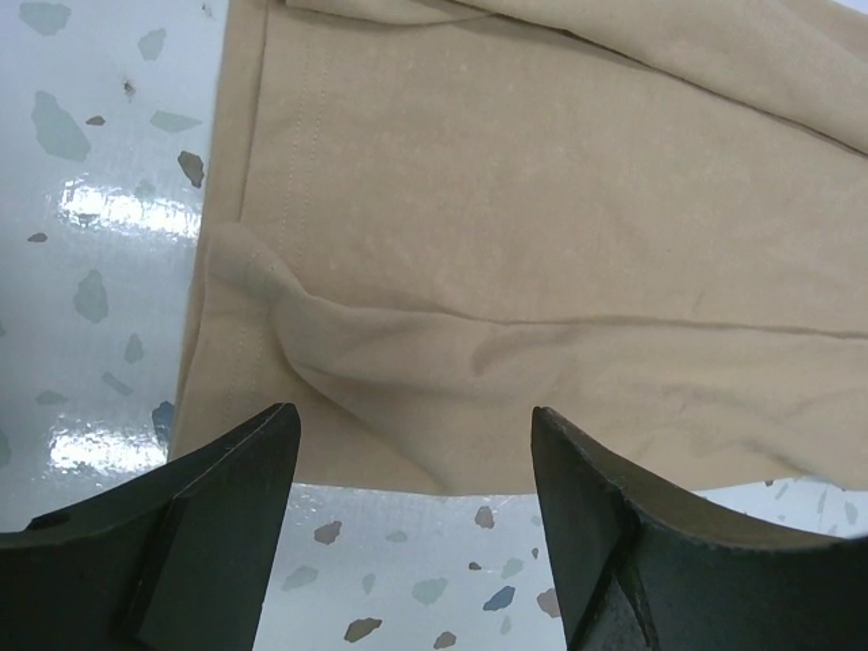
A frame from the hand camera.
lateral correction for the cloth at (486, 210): Right by 2.7cm
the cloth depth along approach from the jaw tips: 9.9cm
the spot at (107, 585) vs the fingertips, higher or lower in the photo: Lower
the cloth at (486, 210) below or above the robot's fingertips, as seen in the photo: Above
